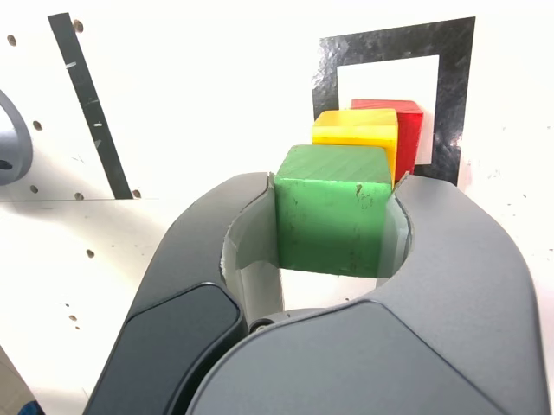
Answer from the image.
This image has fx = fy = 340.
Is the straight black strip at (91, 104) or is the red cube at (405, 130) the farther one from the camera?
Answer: The straight black strip.
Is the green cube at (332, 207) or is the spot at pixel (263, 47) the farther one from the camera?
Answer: The spot at pixel (263, 47).
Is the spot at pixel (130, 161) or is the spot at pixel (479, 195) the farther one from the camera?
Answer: The spot at pixel (130, 161).
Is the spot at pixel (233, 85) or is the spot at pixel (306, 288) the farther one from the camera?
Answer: The spot at pixel (306, 288).
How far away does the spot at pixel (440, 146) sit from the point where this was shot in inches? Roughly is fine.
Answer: 9 inches.
